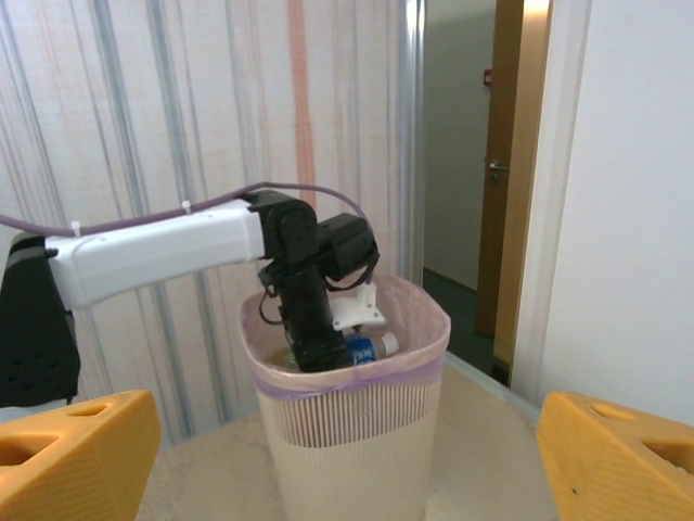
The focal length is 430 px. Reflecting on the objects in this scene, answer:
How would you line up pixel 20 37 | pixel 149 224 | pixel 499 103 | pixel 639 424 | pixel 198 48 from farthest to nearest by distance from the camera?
pixel 499 103 > pixel 198 48 > pixel 20 37 > pixel 149 224 > pixel 639 424

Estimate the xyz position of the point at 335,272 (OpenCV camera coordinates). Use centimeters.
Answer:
(-1.0, 1.7, 49.2)

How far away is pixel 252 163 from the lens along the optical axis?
756 millimetres

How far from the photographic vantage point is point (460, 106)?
265.6 centimetres

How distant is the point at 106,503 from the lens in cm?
7.7

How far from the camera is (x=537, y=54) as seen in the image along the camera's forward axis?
71.1cm

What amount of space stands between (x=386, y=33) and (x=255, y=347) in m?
0.647

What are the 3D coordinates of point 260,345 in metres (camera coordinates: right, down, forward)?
(-0.108, 0.113, 0.550)

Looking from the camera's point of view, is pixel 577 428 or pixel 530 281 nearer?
pixel 577 428

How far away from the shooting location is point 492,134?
2.143 meters

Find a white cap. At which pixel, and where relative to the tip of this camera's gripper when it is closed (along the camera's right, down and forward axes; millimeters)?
(389,344), offset (64, 89, 511)

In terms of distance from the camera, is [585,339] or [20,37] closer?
[20,37]

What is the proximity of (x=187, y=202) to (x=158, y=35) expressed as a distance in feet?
0.828

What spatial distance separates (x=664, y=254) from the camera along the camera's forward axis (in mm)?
618

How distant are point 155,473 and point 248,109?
62.5 cm

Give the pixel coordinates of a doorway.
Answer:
(477, 195)

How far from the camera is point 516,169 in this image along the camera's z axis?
79.6 centimetres

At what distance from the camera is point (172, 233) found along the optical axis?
1.237 feet

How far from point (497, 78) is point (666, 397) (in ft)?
5.837
